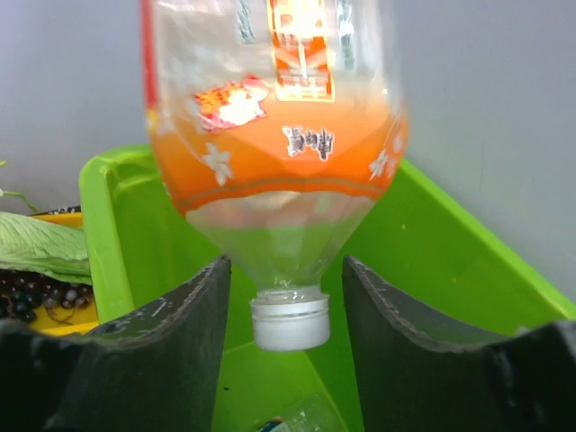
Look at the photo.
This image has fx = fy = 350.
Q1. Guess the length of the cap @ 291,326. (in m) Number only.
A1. 0.030

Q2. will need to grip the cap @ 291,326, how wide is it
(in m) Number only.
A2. 0.017

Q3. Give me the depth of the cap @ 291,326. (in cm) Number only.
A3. 13.1

